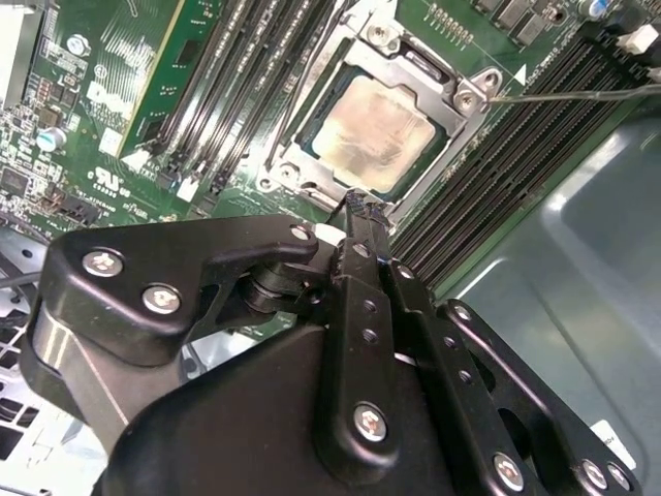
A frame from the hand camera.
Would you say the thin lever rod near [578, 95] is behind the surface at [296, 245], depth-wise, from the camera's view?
yes
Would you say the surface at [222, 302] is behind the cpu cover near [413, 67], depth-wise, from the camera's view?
no
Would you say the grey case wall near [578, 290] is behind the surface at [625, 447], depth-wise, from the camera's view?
yes
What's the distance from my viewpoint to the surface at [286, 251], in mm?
approx. 108 mm
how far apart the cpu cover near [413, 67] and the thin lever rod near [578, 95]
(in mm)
approx. 72 mm
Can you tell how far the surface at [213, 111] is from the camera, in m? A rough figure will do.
approx. 0.18 m
